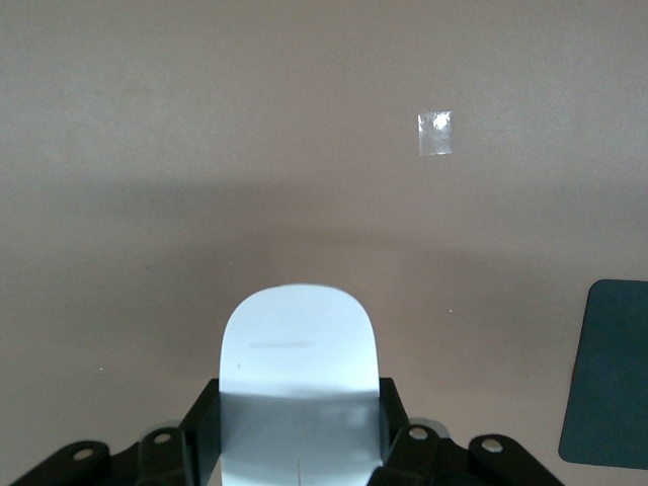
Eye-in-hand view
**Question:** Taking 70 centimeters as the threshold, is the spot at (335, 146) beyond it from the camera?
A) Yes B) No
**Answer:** B

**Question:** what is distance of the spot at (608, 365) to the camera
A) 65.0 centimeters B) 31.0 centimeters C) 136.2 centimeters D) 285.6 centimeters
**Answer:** B

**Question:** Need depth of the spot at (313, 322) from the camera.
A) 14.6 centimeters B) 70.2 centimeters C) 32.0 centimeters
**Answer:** A

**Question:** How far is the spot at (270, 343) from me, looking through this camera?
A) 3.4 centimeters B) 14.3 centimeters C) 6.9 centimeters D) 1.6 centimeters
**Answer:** B

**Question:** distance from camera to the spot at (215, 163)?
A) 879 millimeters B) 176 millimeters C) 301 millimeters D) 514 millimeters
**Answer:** C

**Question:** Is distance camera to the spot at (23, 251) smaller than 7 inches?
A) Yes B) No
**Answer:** B

